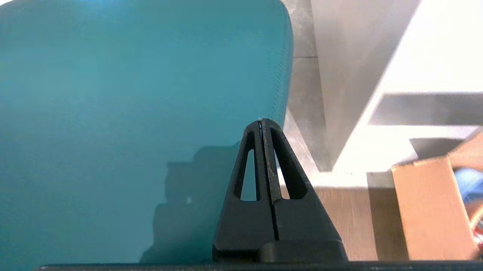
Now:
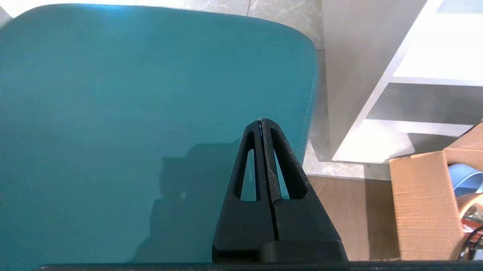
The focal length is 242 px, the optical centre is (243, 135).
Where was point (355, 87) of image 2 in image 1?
[351, 96]
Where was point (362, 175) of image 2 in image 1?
[365, 184]
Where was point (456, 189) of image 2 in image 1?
[465, 195]
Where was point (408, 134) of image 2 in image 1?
[410, 141]
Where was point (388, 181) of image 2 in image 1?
[392, 189]
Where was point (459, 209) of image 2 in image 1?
[469, 216]
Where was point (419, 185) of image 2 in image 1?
[425, 193]
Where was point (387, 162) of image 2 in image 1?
[390, 169]
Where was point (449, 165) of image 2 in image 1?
[454, 171]
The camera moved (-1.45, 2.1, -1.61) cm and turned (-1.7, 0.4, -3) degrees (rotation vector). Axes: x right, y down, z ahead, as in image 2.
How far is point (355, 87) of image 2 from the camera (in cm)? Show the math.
Match in image 1: (351, 96)
Lens distortion: small
With the camera's turn undone = (351, 96) rotated by (1.7, -0.4, 3) degrees = (352, 94)
Shift in y = 94 - 87 = 7 px, too small to triangulate
Estimated depth ~ 57.2 cm
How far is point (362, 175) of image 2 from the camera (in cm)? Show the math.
Match in image 1: (365, 184)
Lens distortion: small
With the camera's turn undone = (365, 184) rotated by (1.7, -0.4, 3) degrees = (360, 183)
Shift in y = 183 - 175 = 8 px, too small to triangulate
Estimated depth ~ 80.2 cm
